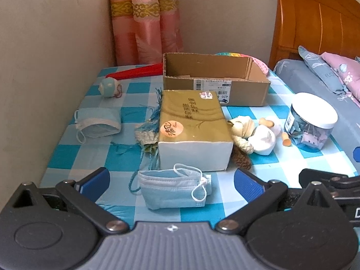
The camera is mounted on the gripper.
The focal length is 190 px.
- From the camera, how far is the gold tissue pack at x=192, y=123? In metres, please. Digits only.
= 0.253
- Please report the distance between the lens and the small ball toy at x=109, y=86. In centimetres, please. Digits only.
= 40.2
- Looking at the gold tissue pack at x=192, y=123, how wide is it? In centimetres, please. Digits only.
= 9.4
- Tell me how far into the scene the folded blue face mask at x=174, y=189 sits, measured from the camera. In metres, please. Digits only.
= 0.203
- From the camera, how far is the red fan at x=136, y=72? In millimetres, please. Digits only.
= 509
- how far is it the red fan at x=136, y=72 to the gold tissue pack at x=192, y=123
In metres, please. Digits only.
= 0.318
